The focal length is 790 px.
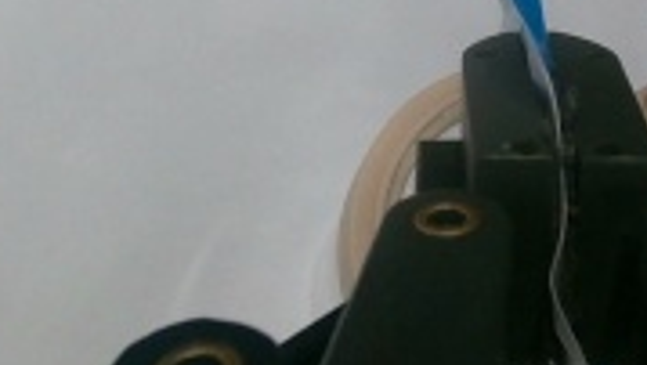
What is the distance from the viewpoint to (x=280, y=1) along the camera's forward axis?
0.27 metres

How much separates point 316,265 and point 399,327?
0.18 m

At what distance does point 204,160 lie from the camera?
0.834 ft

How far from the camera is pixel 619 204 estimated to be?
8.6 cm

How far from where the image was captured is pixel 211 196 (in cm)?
25.1

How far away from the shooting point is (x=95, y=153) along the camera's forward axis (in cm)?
25.2

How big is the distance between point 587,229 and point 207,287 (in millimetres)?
169

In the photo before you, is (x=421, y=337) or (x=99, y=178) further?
(x=99, y=178)

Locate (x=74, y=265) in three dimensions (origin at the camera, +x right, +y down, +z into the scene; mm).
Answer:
(-68, 23, 242)

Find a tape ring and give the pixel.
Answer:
(388, 200)

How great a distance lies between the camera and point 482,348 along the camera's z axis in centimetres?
6.2

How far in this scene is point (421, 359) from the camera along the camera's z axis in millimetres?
62

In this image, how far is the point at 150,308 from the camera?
24.0 centimetres

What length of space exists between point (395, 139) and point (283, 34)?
11.8 centimetres

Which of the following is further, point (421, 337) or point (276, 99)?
point (276, 99)

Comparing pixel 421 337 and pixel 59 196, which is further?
pixel 59 196

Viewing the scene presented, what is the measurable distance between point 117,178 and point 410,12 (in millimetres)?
110

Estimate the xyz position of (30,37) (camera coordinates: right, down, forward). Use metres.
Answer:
(-0.088, -0.045, 0.261)
